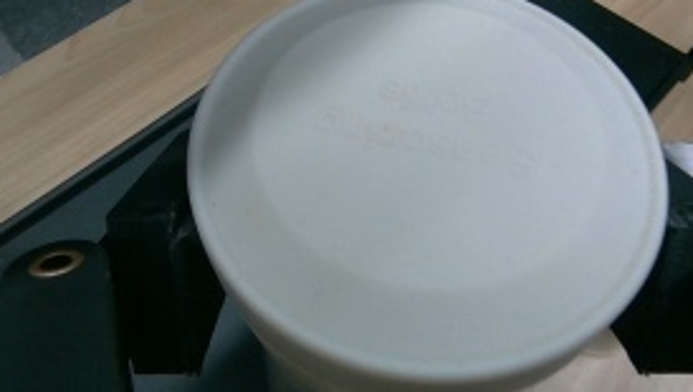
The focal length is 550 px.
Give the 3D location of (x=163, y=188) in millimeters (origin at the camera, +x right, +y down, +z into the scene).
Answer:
(-27, -1, 81)

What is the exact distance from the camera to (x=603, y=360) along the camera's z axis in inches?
10.72

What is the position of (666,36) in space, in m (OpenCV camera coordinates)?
(0.231, -0.115, 0.382)

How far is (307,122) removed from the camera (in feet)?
0.262

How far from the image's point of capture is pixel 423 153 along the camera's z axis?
7.8 cm

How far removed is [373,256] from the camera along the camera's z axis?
69mm

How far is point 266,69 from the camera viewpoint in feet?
0.278

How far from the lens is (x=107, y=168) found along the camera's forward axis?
1.058ft

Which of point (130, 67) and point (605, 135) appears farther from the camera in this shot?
point (130, 67)

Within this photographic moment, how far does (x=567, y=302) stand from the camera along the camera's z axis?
0.066 m

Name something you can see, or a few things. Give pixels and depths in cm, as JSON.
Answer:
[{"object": "white lid", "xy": [428, 180], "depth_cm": 7.5}]

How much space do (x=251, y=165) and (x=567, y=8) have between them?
365 mm

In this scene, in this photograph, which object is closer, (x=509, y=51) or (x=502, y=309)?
(x=502, y=309)

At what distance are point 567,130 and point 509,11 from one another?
2.6 cm

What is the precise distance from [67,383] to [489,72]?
0.227ft

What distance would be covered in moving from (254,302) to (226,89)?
0.034 metres

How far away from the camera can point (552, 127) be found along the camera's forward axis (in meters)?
0.080

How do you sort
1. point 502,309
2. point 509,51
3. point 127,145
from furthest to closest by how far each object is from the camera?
point 127,145 → point 509,51 → point 502,309
